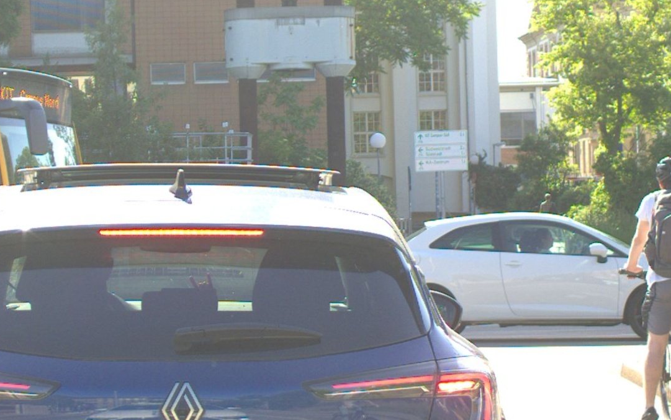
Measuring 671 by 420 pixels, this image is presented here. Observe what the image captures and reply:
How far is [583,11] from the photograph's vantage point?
79298 mm

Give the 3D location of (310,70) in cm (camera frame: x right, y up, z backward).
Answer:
(-79, 438, -6742)

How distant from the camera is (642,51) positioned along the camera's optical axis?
76446mm

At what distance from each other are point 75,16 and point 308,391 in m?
75.4

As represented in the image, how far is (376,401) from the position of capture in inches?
197

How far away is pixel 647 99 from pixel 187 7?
17.4m

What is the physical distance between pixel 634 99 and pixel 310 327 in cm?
7503

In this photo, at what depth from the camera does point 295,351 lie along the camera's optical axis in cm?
490

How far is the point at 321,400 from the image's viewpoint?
4.89 meters

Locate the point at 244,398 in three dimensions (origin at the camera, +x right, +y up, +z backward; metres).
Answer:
(-0.21, -0.43, -4.89)

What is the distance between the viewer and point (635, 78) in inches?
3030

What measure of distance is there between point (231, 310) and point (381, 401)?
17.1 inches

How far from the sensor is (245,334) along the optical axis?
4.91 meters

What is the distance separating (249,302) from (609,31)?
72.4m

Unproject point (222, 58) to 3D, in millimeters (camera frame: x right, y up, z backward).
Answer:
(-4223, 5648, -79515)

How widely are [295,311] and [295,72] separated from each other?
205ft

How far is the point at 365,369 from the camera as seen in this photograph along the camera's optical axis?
504cm

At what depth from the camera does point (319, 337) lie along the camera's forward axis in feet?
16.2
